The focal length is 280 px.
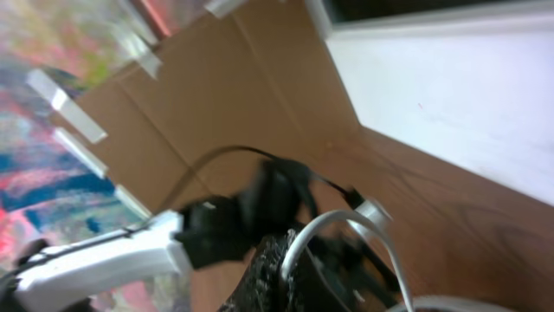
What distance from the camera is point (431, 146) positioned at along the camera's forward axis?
76.2 centimetres

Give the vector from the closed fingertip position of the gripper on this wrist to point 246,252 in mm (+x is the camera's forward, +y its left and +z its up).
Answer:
(226, 32, -77)

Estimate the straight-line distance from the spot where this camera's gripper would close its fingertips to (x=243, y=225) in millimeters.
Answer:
245

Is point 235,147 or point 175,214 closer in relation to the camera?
point 175,214

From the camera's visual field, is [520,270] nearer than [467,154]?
Yes

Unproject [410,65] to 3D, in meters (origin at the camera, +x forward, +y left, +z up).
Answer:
(0.642, -0.313, 0.205)

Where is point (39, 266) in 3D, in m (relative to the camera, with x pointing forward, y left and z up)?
(0.292, 0.247, -0.117)

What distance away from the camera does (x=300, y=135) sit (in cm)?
101.9

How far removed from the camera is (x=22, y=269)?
0.960ft

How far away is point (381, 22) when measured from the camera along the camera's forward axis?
68.1 centimetres

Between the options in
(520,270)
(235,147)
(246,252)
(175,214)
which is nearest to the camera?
(246,252)

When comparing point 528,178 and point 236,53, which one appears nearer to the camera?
point 528,178

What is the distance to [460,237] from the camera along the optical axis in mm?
575

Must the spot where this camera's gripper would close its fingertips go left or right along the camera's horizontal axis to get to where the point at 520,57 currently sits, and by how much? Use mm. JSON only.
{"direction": "right", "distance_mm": 374}

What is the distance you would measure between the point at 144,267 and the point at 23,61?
0.74 meters

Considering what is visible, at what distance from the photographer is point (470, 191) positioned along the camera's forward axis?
2.107ft

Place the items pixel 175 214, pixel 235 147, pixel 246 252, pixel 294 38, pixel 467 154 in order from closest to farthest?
pixel 246 252 → pixel 175 214 → pixel 467 154 → pixel 294 38 → pixel 235 147

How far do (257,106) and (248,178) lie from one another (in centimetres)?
26.0

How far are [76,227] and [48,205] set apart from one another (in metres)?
0.10

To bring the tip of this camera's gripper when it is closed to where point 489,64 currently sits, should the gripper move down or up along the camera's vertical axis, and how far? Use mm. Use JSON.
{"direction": "up", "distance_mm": 188}

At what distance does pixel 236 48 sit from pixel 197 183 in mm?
457

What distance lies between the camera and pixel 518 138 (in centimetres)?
50.6

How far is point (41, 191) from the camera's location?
2.717 feet

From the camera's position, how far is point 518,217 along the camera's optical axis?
0.55m

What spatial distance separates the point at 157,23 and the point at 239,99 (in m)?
0.31

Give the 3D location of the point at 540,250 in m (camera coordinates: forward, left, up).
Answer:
(0.490, -0.468, -0.169)

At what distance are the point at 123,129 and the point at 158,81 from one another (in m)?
0.18
